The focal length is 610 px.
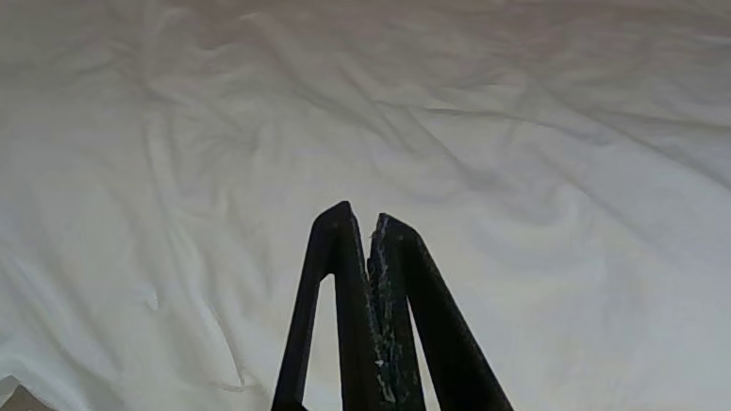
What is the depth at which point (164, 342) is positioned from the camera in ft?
1.495

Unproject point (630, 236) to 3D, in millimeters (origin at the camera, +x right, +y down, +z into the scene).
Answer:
(196, 24, 463)

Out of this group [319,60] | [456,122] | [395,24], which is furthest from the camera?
[395,24]

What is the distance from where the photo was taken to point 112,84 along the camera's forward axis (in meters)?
0.503

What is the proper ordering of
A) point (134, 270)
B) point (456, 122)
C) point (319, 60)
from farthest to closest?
point (319, 60)
point (456, 122)
point (134, 270)

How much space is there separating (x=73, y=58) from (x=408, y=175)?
0.312 metres

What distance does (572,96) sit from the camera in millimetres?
538

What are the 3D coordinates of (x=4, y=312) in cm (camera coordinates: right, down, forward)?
(-27.9, 8.2, 44.6)

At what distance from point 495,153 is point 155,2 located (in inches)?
15.06

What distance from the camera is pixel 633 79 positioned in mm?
566

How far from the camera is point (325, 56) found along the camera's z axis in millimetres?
564

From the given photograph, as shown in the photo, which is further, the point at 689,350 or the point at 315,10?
the point at 315,10

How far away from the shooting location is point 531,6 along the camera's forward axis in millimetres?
712

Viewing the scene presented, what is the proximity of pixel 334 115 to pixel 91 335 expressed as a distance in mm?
257

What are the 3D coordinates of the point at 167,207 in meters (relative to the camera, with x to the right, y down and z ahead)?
(-0.151, 0.002, 0.456)

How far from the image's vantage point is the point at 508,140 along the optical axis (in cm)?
49.1

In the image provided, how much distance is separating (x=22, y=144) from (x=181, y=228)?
0.467 ft

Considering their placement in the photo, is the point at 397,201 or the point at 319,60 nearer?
the point at 397,201

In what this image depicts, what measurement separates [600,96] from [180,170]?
1.169 ft

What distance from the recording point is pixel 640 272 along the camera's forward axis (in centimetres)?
46.1

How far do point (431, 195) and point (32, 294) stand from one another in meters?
0.312

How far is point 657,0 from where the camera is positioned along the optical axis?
0.758m
